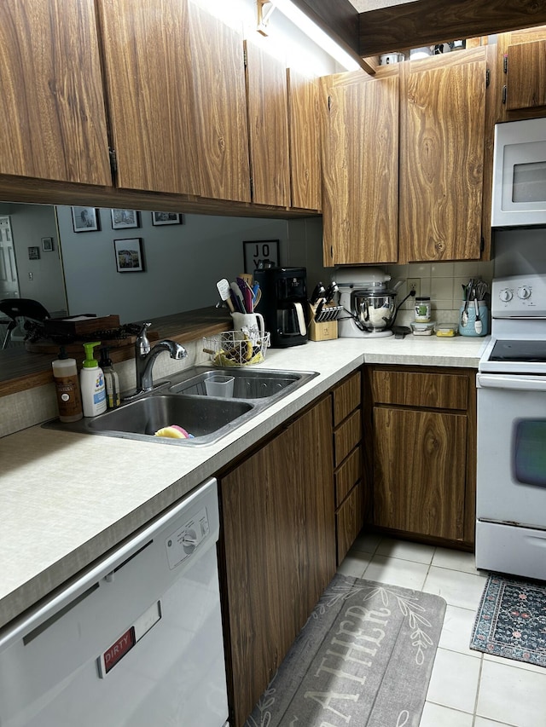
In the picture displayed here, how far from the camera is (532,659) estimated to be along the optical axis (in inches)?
72.5

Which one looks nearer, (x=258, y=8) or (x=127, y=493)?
(x=127, y=493)

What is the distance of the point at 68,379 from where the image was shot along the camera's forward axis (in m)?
1.58

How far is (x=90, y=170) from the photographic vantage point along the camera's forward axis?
1.33 metres

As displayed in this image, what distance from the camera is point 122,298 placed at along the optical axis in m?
2.31

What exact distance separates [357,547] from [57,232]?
1.86 metres

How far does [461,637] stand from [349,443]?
31.8 inches

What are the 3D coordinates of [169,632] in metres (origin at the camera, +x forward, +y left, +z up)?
(1.15, 0.22, -0.56)

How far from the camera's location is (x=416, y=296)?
9.55 feet

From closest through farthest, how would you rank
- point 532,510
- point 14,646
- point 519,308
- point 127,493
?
point 14,646, point 127,493, point 532,510, point 519,308

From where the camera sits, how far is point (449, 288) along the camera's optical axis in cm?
284

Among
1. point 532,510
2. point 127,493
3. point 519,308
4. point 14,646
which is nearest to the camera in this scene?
point 14,646

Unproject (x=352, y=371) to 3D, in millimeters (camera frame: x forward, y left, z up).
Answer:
(2324, -335, -32)

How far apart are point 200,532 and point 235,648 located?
0.42 metres

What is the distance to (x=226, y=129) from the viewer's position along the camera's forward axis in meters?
1.90

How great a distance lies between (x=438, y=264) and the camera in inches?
112

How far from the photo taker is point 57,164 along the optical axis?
1243 millimetres

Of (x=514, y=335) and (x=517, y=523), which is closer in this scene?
(x=517, y=523)

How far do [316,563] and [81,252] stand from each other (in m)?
1.46

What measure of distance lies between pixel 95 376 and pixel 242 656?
876 millimetres

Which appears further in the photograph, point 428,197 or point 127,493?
point 428,197

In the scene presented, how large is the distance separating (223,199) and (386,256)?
3.36ft

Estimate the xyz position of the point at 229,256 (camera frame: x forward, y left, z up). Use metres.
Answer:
(2.79, 0.22, 0.54)
